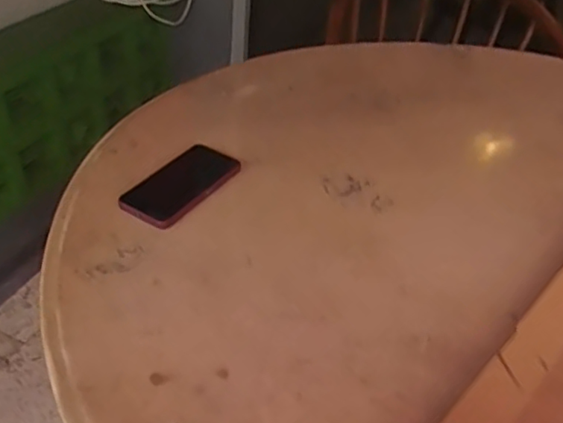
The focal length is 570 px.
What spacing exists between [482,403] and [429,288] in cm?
17.0

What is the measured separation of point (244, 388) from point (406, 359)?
163mm

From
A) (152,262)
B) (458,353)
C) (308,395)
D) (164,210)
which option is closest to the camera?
(308,395)

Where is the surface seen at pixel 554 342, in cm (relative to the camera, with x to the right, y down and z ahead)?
(27.0, 13.2, 57.4)

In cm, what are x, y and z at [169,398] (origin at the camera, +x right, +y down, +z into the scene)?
(-10.1, 16.8, 49.6)

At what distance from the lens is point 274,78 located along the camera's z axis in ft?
3.278

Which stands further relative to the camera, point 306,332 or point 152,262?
point 152,262

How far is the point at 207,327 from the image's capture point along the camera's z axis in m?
0.560

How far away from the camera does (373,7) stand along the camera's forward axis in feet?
5.187

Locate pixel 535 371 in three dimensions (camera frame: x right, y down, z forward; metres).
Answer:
(0.240, 0.152, 0.543)

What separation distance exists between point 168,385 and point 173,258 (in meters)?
0.168

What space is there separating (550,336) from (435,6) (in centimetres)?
192.3

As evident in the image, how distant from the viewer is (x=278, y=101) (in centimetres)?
94.8

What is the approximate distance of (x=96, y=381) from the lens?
496 mm

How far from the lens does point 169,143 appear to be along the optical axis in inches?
31.77

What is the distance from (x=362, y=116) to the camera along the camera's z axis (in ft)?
3.125

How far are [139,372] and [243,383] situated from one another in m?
0.098

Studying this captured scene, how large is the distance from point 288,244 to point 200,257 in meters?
0.106

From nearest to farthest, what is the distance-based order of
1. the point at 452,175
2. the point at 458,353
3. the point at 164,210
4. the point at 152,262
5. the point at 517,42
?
the point at 458,353 < the point at 152,262 < the point at 164,210 < the point at 452,175 < the point at 517,42

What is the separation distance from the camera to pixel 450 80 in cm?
110.9

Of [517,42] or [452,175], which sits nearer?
[452,175]

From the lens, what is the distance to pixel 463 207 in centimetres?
78.7
